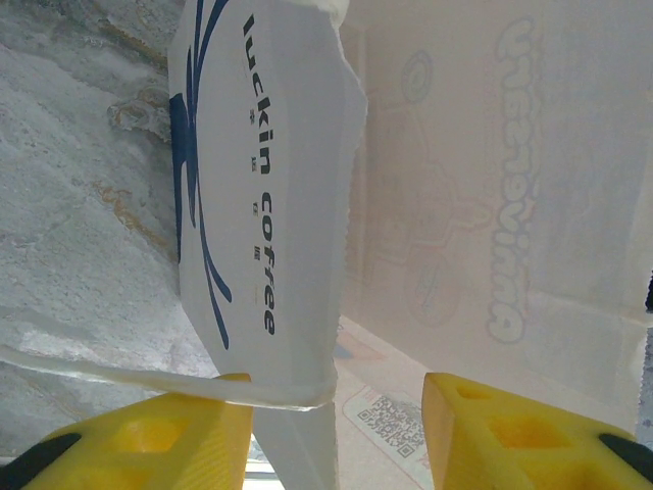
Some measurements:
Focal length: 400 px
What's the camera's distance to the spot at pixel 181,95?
26.3 cm

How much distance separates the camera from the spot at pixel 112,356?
33.0 cm

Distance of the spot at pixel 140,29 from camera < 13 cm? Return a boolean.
false

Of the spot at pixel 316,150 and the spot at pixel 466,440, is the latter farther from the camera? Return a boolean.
false

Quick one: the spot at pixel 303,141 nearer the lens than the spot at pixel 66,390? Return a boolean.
true

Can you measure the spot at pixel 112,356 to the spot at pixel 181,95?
21.9 cm

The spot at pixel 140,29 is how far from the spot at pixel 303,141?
28.8 cm

